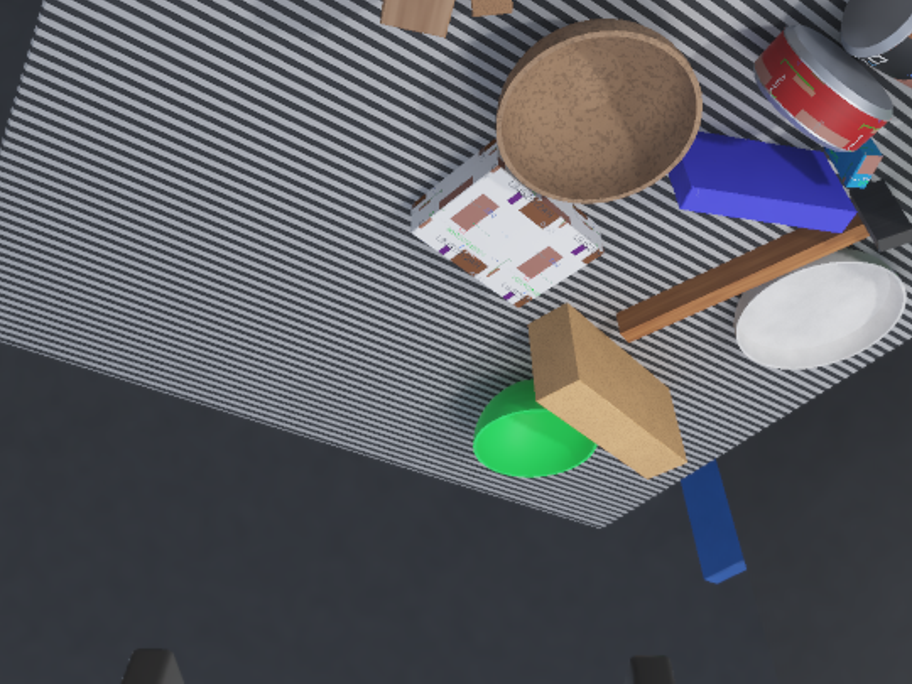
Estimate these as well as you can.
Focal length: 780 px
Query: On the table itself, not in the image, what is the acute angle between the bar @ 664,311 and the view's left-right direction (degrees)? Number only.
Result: 37
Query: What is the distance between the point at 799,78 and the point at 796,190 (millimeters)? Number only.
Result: 100
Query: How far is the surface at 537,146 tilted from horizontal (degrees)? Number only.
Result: 52
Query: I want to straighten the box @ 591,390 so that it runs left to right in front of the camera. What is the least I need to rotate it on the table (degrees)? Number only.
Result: 48
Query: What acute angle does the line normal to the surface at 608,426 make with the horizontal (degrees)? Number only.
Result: 90
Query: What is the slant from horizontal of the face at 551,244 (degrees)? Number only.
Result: 0
